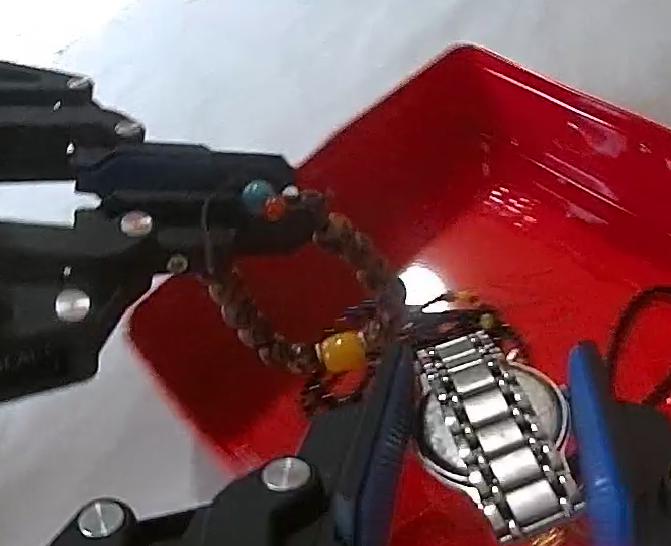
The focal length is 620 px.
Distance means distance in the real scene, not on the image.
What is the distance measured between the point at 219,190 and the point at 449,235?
193 millimetres

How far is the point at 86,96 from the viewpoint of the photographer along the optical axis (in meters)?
0.164

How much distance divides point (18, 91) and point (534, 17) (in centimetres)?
37.7

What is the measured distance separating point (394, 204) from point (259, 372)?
0.379ft

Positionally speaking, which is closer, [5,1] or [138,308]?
[138,308]

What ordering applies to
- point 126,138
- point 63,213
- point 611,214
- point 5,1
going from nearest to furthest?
1. point 126,138
2. point 611,214
3. point 63,213
4. point 5,1

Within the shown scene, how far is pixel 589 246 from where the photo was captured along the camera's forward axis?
29.6cm

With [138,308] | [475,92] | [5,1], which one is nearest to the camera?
[138,308]

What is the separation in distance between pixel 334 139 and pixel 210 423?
14.9 cm

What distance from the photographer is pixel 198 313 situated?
28.6 centimetres

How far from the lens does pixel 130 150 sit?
15.2 cm

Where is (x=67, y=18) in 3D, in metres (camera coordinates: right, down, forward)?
(-0.732, -0.615, 1.409)

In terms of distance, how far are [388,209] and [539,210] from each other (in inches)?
3.21

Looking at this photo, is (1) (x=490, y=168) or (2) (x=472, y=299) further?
(1) (x=490, y=168)

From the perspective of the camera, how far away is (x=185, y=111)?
0.442 metres

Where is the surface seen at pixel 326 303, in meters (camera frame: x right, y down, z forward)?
(-0.005, 0.015, 0.311)

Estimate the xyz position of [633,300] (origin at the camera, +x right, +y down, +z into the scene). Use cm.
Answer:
(13.9, 1.5, 26.8)

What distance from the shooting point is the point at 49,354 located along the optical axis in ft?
0.366

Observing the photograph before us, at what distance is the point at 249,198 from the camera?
0.147 m

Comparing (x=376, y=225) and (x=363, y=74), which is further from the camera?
(x=363, y=74)

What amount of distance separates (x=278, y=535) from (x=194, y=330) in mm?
219

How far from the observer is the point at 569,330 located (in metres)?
0.274

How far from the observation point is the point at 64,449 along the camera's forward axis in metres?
0.306
